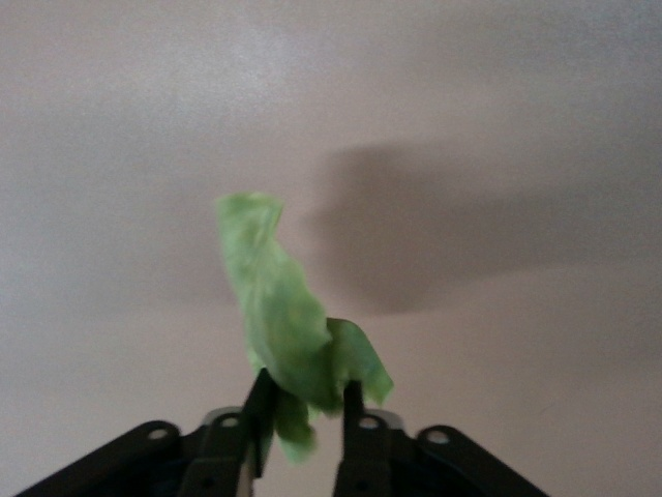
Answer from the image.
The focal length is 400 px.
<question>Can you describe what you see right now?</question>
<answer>A black two-fingered gripper is holding a piece of green, leafy material in front of a plain, pale surface with a soft shadow on it.</answer>
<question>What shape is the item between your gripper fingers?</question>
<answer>It is an irregular, crumpled strip that is longer than it is wide.</answer>
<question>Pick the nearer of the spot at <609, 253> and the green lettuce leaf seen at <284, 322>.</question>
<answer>green lettuce leaf seen at <284, 322></answer>
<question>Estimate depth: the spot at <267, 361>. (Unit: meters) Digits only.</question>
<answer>0.151</answer>
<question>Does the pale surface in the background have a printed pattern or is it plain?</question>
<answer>Plain, no printed pattern</answer>
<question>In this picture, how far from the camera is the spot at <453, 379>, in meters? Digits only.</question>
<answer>0.296</answer>
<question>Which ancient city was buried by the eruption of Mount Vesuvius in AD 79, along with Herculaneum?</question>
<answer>Pompeii was buried by that eruption.</answer>
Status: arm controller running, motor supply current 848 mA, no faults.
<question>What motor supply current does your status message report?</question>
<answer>848 mA</answer>
